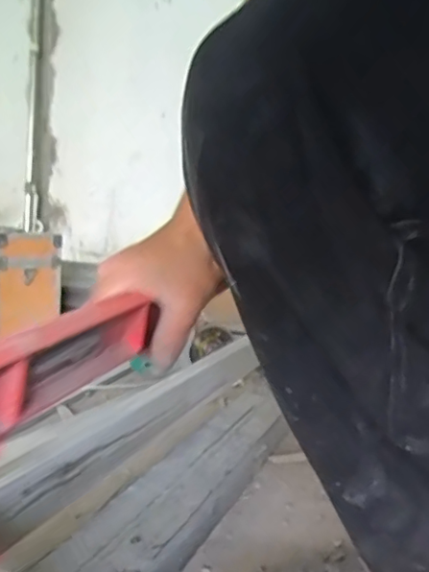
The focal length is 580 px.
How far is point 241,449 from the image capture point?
654 mm

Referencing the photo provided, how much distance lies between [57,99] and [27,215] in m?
0.588

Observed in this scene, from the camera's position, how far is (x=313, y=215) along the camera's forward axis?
0.222 m

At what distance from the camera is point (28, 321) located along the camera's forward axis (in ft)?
3.633

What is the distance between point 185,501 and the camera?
1.702 ft

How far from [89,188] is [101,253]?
29.0cm

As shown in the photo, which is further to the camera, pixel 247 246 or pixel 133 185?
pixel 133 185

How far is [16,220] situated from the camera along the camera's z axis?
90.99 inches

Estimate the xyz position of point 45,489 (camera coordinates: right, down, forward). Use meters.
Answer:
(-0.098, 0.118, 0.323)

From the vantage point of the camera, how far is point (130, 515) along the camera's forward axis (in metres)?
0.482

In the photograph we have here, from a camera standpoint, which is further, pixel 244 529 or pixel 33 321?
pixel 33 321

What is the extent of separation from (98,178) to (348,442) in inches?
80.12

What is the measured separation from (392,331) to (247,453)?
0.451 metres

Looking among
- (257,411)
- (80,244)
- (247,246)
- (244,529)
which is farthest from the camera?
(80,244)

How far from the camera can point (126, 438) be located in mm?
413

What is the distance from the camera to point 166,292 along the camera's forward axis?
1.375 feet

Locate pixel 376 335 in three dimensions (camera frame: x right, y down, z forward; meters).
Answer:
(0.066, 0.020, 0.240)

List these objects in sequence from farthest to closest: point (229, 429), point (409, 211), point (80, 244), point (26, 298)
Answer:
point (80, 244), point (26, 298), point (229, 429), point (409, 211)

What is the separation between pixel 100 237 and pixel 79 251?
9.0 cm

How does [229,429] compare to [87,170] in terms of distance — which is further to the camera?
[87,170]

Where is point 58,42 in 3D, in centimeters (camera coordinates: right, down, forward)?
(-65.8, -101.7, 248.5)

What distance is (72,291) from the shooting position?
124.8cm

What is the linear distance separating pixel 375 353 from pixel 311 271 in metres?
0.046
